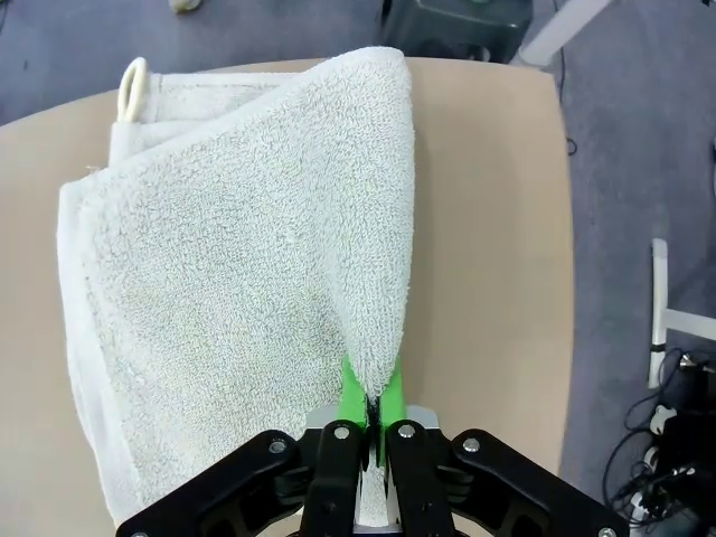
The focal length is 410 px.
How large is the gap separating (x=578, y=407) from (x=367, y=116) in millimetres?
1282

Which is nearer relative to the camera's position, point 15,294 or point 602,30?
point 15,294

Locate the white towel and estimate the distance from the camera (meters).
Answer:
(224, 291), 0.156 meters

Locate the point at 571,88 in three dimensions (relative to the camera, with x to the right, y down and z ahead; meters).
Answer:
(0.654, -0.585, 1.048)

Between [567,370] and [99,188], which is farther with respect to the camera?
[567,370]

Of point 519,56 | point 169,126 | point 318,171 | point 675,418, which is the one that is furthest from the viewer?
point 675,418

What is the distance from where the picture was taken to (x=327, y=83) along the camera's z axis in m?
0.14

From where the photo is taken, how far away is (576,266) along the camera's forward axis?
1.08 meters

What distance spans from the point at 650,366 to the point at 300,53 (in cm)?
148.3

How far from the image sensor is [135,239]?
153 mm

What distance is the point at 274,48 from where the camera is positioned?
1030mm

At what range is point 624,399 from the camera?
3.648 ft

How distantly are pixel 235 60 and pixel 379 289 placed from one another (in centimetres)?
116.2

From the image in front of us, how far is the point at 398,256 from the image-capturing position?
13.3cm

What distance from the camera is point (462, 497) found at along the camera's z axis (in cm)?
9.5

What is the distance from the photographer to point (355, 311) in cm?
13.2

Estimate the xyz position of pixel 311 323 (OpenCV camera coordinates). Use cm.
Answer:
(-1.9, 1.8, 15.5)

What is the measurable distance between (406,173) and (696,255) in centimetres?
151.6
